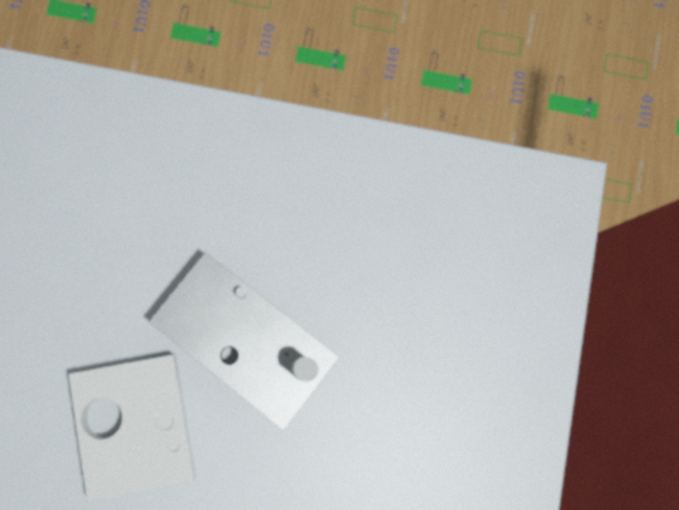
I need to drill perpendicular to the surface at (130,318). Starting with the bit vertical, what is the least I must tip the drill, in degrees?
0
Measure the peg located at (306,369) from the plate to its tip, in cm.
6.8
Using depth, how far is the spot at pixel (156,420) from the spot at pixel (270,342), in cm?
14.7
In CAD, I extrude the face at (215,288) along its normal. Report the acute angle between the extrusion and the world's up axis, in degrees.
0
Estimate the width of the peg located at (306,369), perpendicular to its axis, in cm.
2.4
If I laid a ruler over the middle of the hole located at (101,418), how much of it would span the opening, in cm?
4.4
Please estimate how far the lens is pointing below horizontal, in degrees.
80
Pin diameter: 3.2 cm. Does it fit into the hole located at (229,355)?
no
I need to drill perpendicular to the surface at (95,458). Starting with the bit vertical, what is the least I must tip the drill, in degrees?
0
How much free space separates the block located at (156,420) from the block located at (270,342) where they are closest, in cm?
1.1
